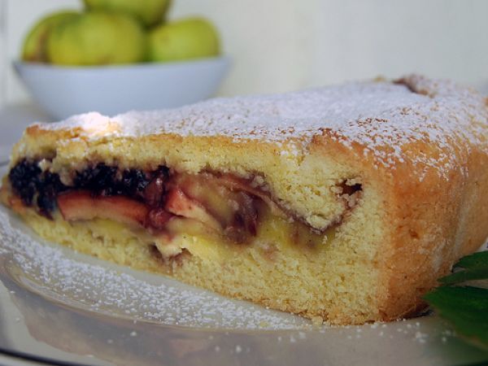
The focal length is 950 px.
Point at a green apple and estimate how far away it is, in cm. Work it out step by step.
Location: (97, 40)
Endpoints: (47, 43), (145, 37)
Apparent size = √((145 - 47)² + (43 - 37)²) = 98 px
Real size ≈ 7.4 cm
Distance = focal length · real size / apparent size = 950 · 7.4 / 98 = 71.7 cm
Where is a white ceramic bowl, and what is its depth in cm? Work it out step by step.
Location: (121, 84)
Endpoints: (28, 89), (222, 78)
Apparent size = √((222 - 28)² + (89 - 78)²) = 194 px
Real size ≈ 14.7 cm
Distance = focal length · real size / apparent size = 950 · 14.7 / 194 = 72.0 cm
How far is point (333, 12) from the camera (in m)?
0.954
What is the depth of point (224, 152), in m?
0.449
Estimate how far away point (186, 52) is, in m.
0.762
